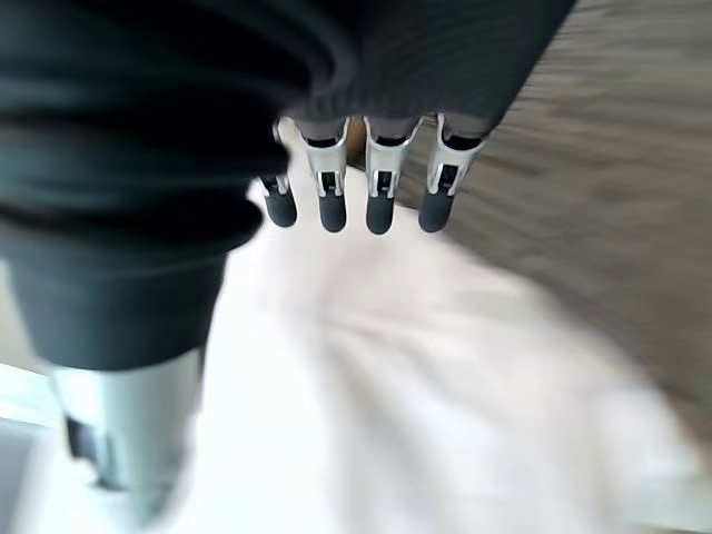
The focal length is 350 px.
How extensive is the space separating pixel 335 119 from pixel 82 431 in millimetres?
95

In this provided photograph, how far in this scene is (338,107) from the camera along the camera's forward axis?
2.91 inches

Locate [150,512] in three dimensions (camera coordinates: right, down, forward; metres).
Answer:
(-0.054, 0.065, 0.100)

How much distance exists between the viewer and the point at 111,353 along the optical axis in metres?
0.07

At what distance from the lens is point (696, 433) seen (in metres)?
0.21

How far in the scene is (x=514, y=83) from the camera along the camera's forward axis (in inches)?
2.88

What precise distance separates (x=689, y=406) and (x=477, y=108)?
10.58 inches

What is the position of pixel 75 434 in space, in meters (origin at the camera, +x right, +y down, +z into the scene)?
(-0.064, 0.037, 0.086)

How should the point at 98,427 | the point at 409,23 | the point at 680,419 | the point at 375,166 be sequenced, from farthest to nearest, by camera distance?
the point at 680,419 → the point at 375,166 → the point at 98,427 → the point at 409,23

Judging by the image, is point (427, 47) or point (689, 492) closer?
point (427, 47)

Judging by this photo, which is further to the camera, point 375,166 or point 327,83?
point 375,166

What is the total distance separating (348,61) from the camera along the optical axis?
62 millimetres

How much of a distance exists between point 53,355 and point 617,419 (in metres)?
0.30

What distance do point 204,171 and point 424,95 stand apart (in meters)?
0.05

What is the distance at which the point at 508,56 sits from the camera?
0.217 ft

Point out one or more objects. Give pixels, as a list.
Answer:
- duvet [444,412]

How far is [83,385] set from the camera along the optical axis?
7.8cm

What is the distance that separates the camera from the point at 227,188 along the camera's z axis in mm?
64
